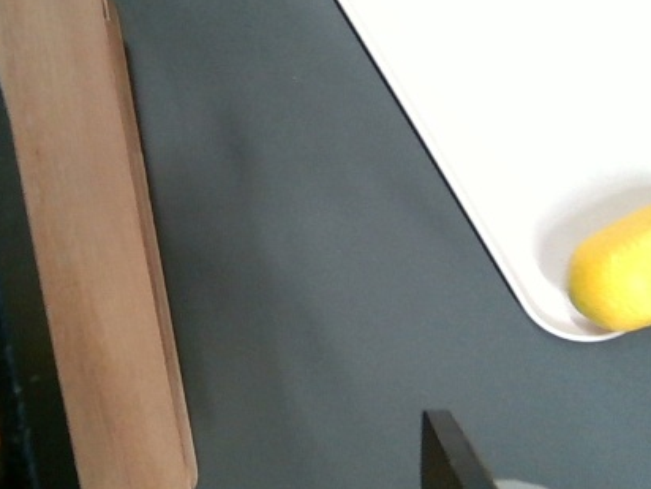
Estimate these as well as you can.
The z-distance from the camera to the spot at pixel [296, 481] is four hundred twenty-one millimetres.
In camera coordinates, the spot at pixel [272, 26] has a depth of three hundred sixty millimetres.
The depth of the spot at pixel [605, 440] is three hundred sixty-five millimetres.
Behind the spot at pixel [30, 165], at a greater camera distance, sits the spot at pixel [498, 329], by one hundred ninety-eight millimetres.
